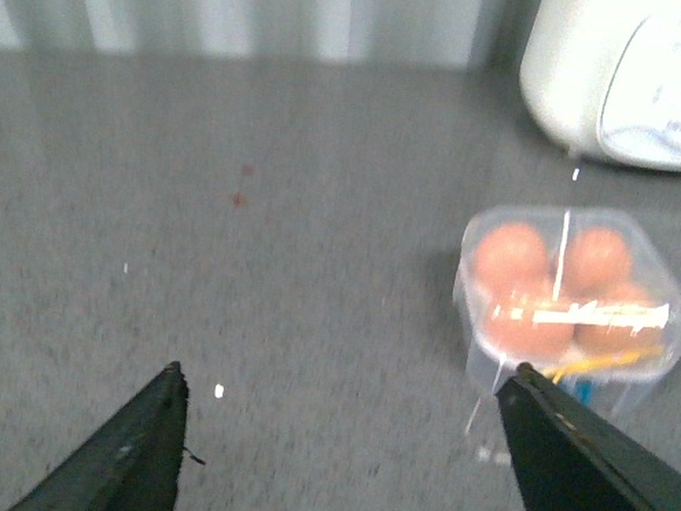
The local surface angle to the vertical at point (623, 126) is 0 deg.
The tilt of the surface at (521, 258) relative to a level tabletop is 21 deg.
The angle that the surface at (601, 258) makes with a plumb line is 65 deg.
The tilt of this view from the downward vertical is 52 deg.
